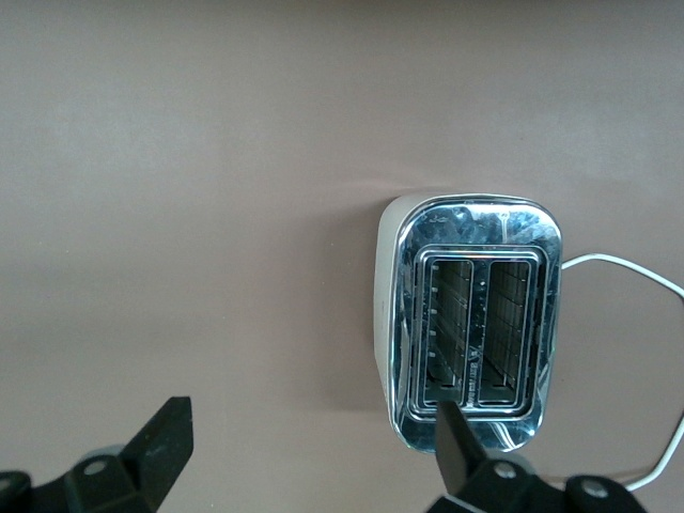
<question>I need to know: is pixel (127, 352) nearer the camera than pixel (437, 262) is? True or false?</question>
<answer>false</answer>
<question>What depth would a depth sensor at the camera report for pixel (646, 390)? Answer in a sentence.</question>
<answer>Its depth is about 22.9 inches.</answer>
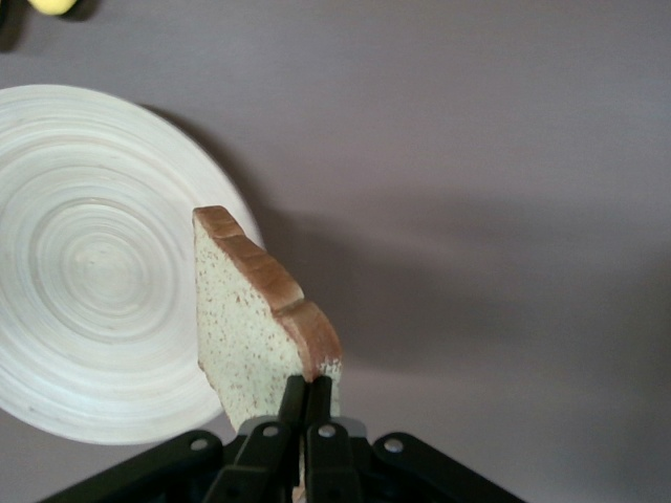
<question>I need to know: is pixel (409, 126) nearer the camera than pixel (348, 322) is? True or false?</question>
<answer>true</answer>
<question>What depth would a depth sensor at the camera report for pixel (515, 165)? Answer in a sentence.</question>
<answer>Its depth is about 12.4 inches.</answer>
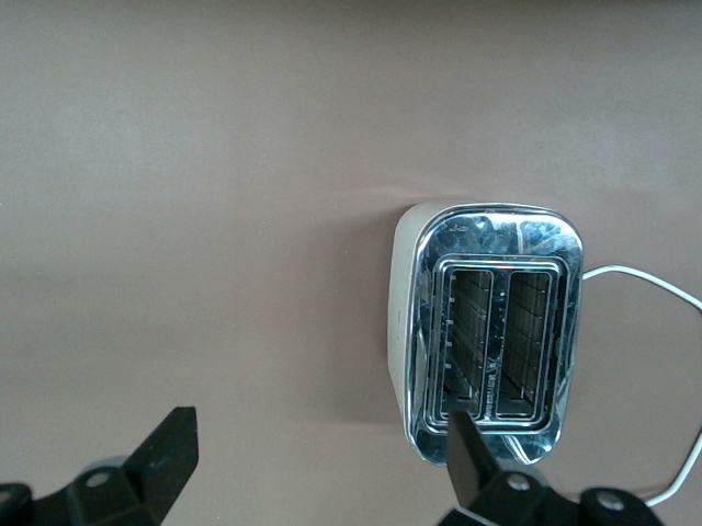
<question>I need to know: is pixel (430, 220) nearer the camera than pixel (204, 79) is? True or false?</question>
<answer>true</answer>
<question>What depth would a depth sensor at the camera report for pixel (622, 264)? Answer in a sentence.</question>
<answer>Its depth is about 21.7 inches.</answer>
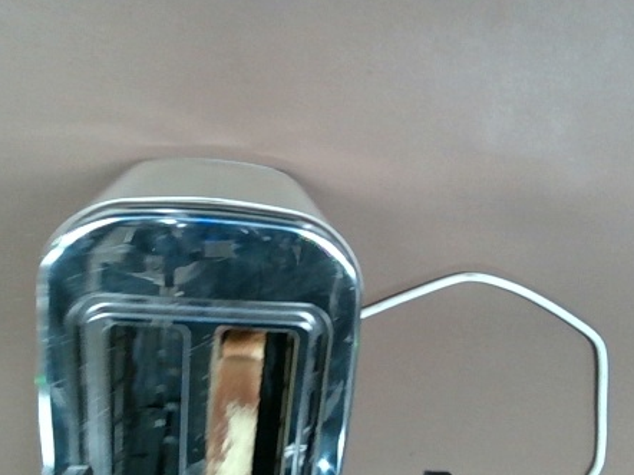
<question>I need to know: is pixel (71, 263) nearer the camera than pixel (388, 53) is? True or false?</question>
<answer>true</answer>
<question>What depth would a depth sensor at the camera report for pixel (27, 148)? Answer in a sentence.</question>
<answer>Its depth is about 15.2 inches.</answer>
